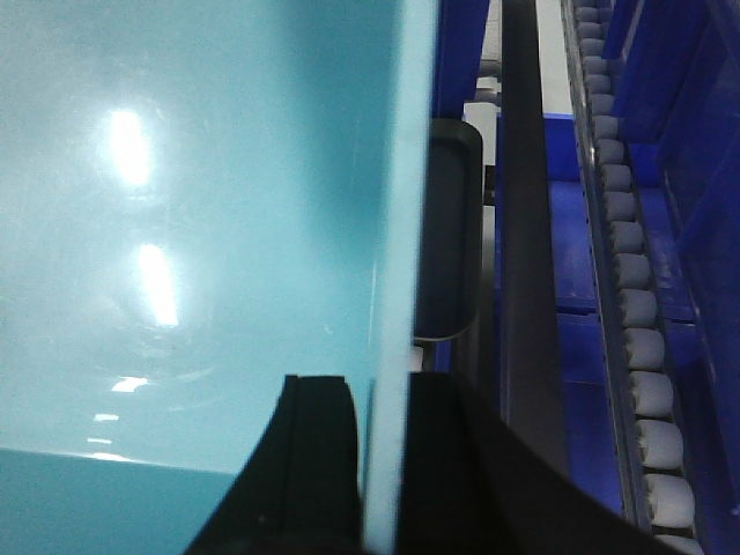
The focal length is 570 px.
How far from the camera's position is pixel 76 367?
7.80 inches

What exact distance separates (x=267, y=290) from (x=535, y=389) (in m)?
0.20

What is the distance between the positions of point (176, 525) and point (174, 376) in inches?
1.96

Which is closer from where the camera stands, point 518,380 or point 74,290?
point 74,290

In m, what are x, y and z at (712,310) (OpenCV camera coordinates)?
(0.219, 0.034, 0.369)

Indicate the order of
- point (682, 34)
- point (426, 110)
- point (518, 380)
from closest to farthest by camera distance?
point (426, 110), point (518, 380), point (682, 34)

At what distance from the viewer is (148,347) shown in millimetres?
198

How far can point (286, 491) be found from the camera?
7.5 cm

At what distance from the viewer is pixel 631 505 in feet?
1.13

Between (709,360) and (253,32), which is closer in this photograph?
(253,32)

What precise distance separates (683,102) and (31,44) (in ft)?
1.50

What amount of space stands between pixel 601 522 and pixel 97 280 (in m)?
0.18

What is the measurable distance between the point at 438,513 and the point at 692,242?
1.307ft

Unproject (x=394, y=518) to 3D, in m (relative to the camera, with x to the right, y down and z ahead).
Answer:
(0.003, 0.032, 0.071)

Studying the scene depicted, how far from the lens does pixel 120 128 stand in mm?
188

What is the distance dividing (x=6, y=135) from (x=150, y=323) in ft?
0.26

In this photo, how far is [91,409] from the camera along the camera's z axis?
0.658 ft

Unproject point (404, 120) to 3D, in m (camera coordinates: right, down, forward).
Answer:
(0.005, -0.021, 0.089)

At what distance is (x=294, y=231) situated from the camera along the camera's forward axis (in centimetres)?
20.0

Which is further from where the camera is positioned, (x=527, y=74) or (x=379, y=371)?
(x=527, y=74)

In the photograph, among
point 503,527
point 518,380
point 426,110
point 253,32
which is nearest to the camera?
point 503,527

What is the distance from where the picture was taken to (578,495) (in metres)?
0.07

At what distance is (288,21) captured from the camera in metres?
0.18
